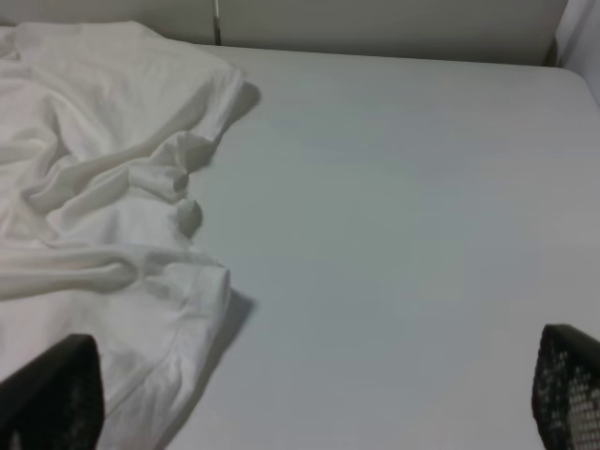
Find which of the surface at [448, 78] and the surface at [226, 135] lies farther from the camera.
the surface at [448, 78]

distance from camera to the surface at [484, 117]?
61.7 cm

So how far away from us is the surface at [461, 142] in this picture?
58.7 cm

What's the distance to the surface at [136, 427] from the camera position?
37.5 cm

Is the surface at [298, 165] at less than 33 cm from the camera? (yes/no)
no

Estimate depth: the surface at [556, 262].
48.8 cm

